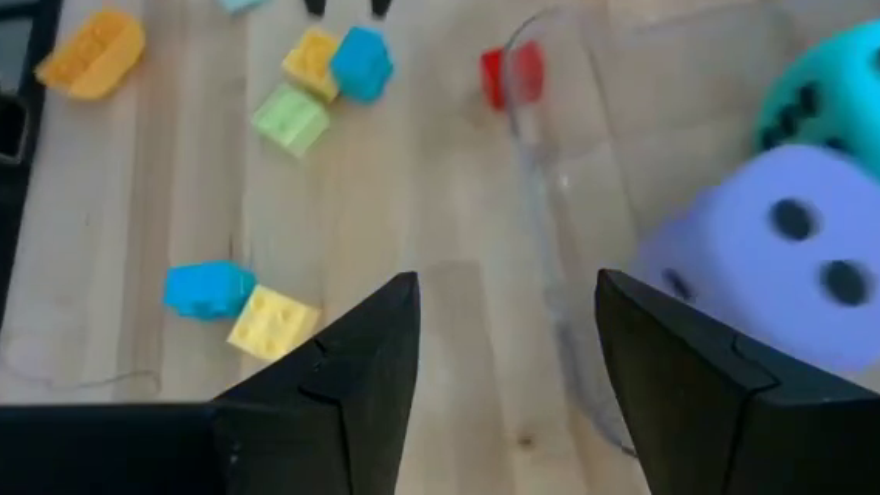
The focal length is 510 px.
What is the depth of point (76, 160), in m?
0.317
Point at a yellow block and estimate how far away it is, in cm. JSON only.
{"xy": [276, 325], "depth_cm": 25.1}
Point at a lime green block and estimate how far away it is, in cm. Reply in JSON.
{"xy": [289, 116], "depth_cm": 29.3}
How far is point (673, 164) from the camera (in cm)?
28.7
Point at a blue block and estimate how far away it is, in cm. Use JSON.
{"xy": [206, 286], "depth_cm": 25.0}
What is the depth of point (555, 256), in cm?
27.4
